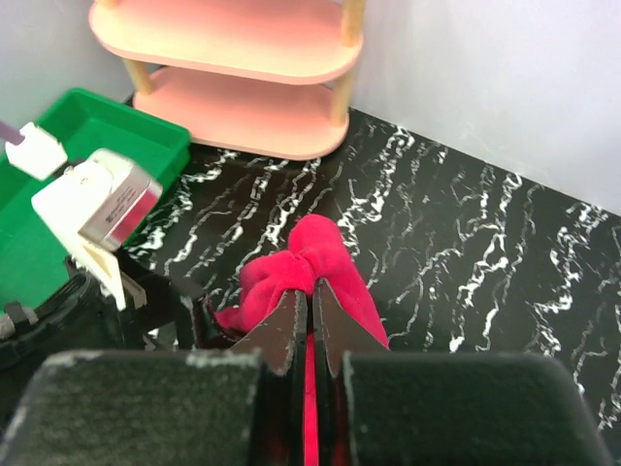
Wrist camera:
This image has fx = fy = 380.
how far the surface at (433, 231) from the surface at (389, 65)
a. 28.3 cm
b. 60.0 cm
a
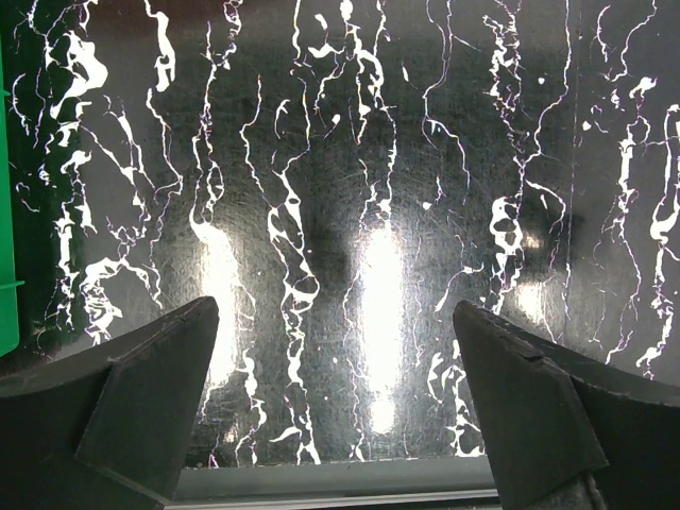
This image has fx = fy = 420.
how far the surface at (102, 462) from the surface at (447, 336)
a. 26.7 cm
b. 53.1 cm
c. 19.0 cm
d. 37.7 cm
a
